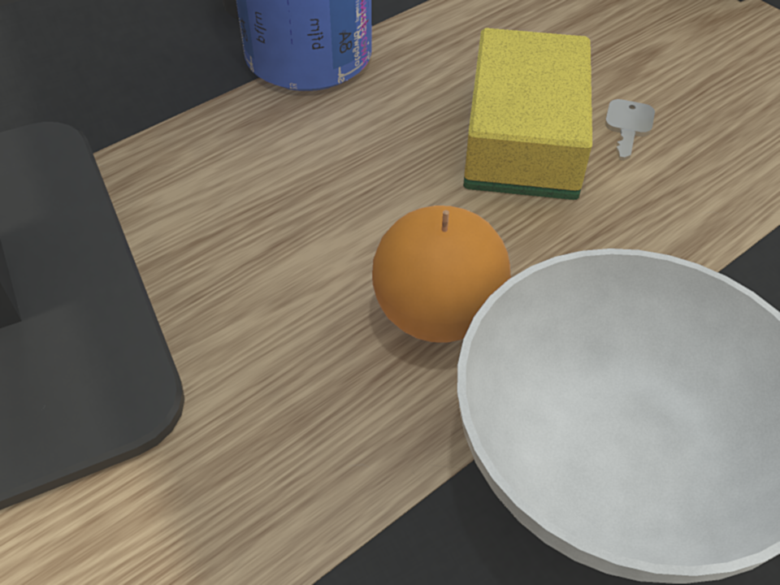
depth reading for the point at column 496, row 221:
42.6 centimetres.
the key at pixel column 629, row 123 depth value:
47.1 centimetres.
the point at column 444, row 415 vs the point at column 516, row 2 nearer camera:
The point at column 444, row 415.
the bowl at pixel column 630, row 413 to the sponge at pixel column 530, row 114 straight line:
15.9 centimetres.
